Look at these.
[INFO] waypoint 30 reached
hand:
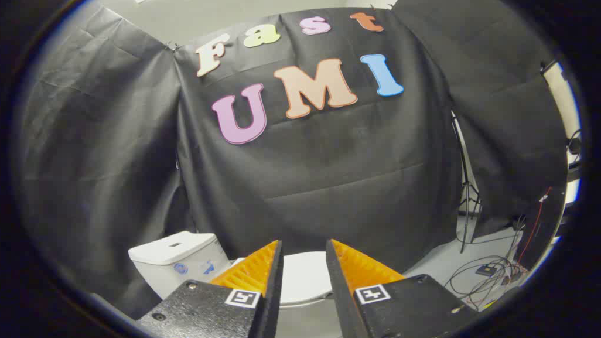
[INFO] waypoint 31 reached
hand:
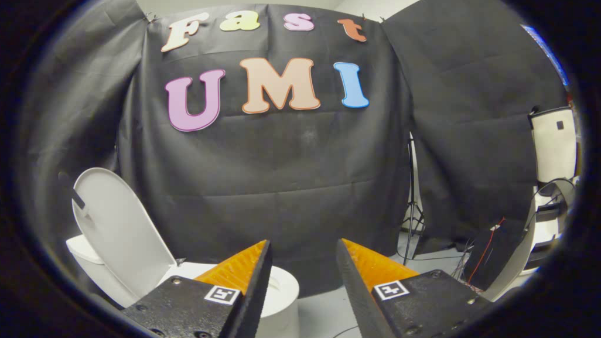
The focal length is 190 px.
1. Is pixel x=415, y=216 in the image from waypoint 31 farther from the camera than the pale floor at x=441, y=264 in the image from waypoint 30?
yes
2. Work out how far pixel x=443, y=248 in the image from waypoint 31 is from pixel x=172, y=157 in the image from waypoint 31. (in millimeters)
1472 mm
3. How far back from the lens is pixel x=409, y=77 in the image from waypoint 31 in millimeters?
793 mm
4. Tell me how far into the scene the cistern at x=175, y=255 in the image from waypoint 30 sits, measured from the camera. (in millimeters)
303 mm
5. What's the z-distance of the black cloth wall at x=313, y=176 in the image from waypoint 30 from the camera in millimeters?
738 mm
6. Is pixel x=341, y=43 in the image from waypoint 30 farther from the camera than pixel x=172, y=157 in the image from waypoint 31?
yes
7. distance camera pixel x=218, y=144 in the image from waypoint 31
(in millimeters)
634 mm
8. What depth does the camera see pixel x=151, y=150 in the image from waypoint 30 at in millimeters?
657 mm
